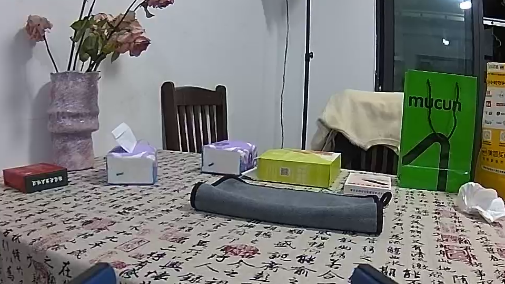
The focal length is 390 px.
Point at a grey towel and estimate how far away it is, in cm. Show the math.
Pixel: (229, 196)
Endpoints: (191, 194), (382, 214)
Size in the image = √((382 − 191)² + (214 − 194)²) = 192 px
Actual size ≈ 28.6 cm
Distance from the camera = focal length × actual size ÷ size in the image = 390 × 28.6 ÷ 192 = 58.1 cm
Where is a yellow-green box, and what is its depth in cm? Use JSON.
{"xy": [296, 167], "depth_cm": 81.4}
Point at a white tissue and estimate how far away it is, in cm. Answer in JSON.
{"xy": [481, 201], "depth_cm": 59.5}
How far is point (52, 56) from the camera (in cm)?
89.6
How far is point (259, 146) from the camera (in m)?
2.103
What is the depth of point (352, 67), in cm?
217.5
